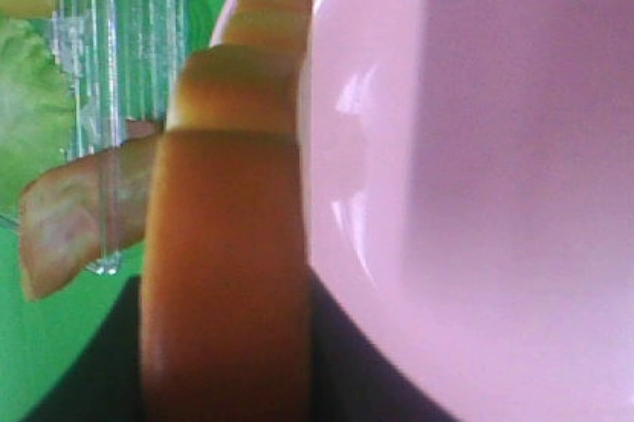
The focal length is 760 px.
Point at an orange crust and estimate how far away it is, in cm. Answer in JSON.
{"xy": [226, 279], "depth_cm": 8.1}
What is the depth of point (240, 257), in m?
0.082
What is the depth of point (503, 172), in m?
0.229
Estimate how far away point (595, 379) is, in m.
0.216
